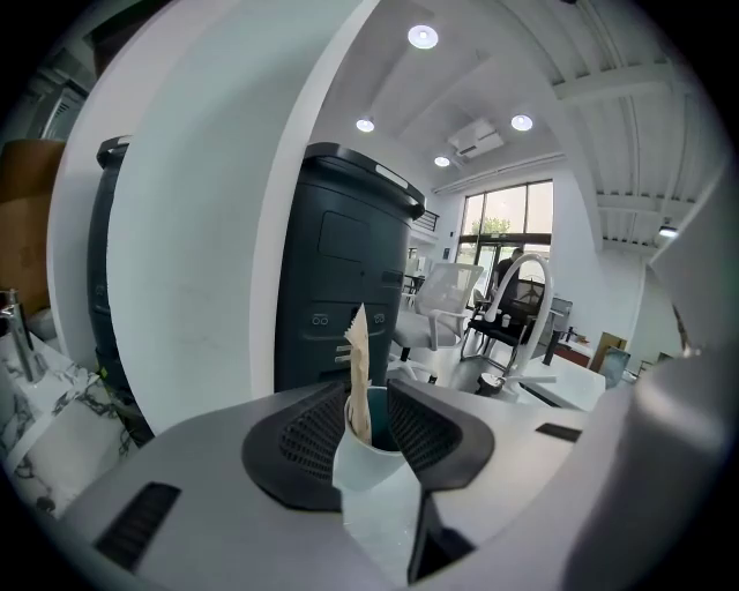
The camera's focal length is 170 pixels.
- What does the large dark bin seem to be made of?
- Hard plastic
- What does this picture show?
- A wide-angle view from a gripper shows its black-padded jaws at a cup with a paper-like packet in it, with a big dark bin, office chairs and tall windows in a bright room beyond.
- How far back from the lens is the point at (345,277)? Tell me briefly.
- It's roughly 50.3 cm from the lens.
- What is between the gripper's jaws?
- A pale cup with a tan, paper-like packet sticking out of it is between the jaws.
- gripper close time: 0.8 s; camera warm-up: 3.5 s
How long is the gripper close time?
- The gripper close time is 0.8 s.
